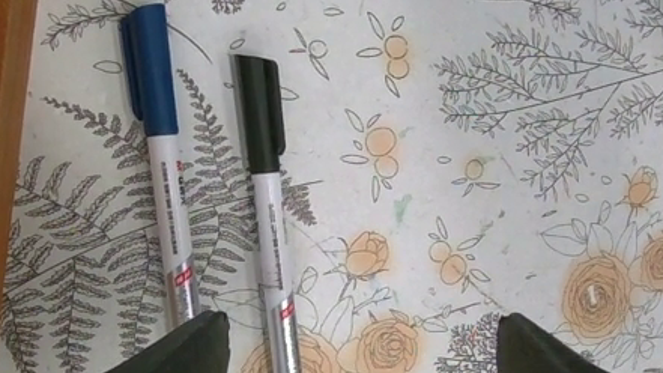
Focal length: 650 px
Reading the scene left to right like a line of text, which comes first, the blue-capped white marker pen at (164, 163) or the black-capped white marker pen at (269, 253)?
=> the blue-capped white marker pen
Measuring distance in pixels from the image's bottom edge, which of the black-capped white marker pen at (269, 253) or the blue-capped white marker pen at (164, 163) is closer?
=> the black-capped white marker pen
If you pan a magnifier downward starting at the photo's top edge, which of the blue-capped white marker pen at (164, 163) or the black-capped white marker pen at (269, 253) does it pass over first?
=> the blue-capped white marker pen
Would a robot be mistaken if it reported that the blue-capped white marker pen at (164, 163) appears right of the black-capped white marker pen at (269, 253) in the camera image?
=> yes
